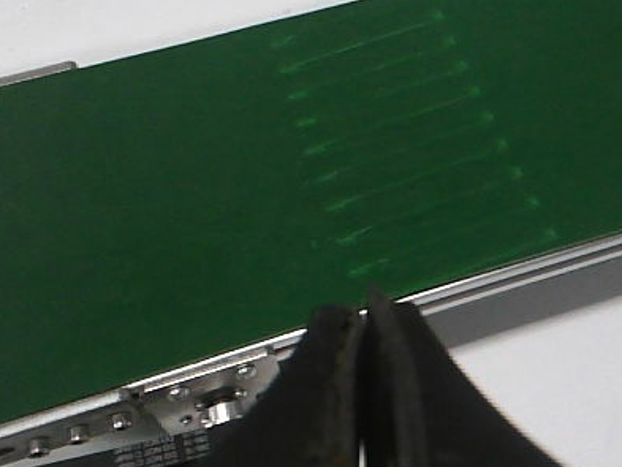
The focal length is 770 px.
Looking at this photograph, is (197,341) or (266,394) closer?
(266,394)

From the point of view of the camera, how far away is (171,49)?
1.151ft

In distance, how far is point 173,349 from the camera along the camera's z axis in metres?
0.286

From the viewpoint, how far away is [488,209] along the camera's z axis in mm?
301

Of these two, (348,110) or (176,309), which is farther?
(348,110)

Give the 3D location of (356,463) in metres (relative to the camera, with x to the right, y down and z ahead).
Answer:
(0.005, 0.024, 0.083)

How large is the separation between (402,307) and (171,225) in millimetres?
206

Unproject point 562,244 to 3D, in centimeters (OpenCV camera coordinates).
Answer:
(9.6, 0.4, 29.2)

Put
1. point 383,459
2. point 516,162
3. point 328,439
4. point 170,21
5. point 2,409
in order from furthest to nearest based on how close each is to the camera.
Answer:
point 170,21
point 516,162
point 2,409
point 383,459
point 328,439

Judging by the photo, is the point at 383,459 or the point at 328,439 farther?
the point at 383,459

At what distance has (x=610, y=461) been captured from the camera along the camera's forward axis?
321 millimetres

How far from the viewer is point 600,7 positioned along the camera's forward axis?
0.343m

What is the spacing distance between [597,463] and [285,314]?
0.481 feet

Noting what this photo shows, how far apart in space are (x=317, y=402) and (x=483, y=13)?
0.296 metres

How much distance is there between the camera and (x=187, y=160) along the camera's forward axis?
0.323 meters

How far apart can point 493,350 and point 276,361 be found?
110mm

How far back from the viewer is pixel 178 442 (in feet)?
0.953

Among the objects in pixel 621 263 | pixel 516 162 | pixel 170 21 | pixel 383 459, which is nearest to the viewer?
pixel 383 459

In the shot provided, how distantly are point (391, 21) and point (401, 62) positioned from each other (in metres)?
0.024

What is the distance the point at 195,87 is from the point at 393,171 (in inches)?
3.80

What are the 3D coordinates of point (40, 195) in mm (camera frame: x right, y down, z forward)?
(-108, -16, 321)

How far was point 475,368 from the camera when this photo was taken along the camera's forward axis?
345 millimetres

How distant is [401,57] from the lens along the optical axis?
0.339 meters
